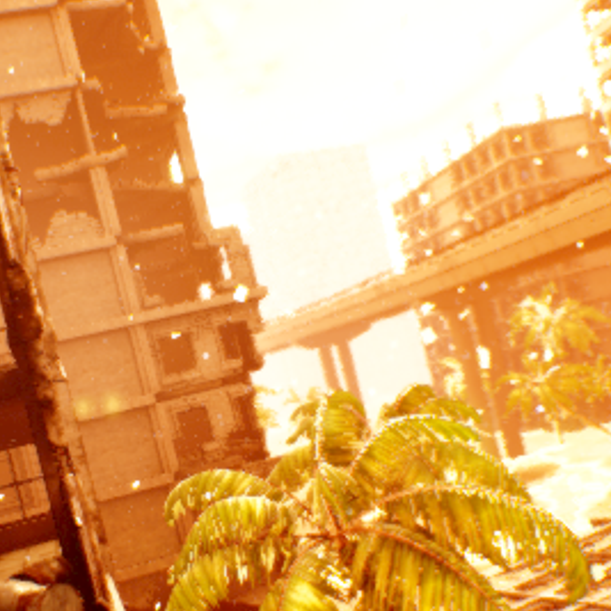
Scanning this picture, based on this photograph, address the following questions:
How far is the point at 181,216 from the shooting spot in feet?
123

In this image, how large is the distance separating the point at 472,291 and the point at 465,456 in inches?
2101

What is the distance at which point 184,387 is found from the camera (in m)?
28.0

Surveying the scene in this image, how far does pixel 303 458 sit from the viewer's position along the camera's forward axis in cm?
2333

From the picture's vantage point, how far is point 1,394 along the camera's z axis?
897 centimetres

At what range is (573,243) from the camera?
54581 millimetres

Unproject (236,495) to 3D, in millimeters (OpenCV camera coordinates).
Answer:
(-1474, 3918, 14510)

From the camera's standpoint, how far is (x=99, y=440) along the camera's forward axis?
26544 millimetres

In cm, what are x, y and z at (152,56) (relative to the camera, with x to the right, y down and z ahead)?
(-736, -1113, 3479)

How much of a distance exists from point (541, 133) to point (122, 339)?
65347mm

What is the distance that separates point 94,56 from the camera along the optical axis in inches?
1271

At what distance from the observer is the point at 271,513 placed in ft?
44.1

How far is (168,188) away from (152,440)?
40.3 ft

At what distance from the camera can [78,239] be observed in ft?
90.5

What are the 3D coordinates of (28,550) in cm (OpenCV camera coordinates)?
(-516, 454, 1243)

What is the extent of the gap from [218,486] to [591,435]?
66.3m
